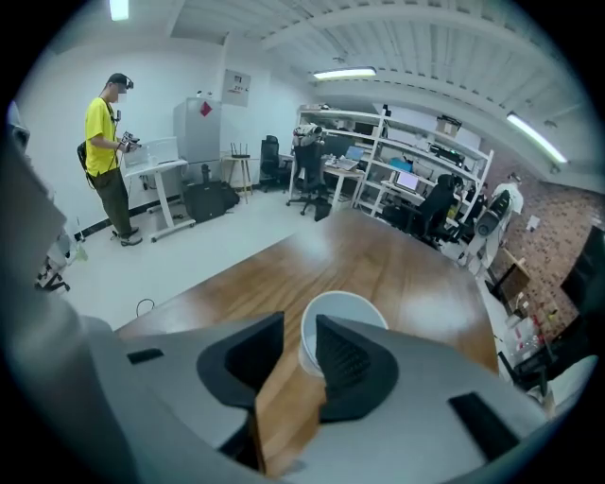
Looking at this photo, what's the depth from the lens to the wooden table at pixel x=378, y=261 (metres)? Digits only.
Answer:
0.32
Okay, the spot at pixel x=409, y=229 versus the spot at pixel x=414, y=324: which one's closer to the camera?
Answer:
spot at pixel x=414, y=324
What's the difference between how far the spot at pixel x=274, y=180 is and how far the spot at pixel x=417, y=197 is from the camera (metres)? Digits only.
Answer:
1.54
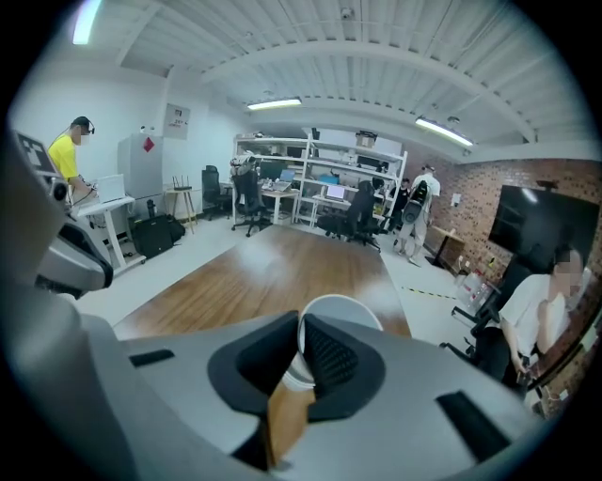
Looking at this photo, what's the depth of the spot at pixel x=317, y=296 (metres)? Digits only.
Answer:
0.35
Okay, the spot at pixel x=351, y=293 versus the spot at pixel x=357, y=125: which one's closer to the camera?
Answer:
spot at pixel x=351, y=293
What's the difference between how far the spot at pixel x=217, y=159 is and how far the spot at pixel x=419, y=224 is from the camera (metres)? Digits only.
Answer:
0.52
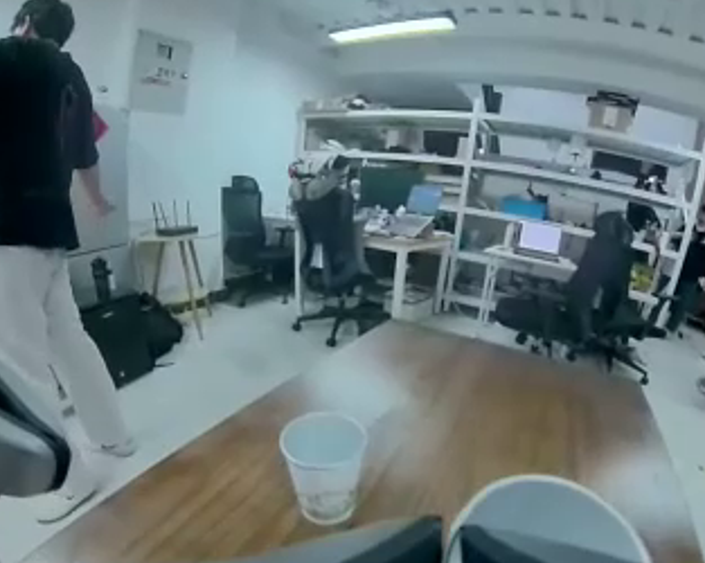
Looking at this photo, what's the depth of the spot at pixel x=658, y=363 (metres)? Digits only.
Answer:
2.15
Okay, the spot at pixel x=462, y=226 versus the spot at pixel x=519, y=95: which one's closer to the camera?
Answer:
spot at pixel x=462, y=226
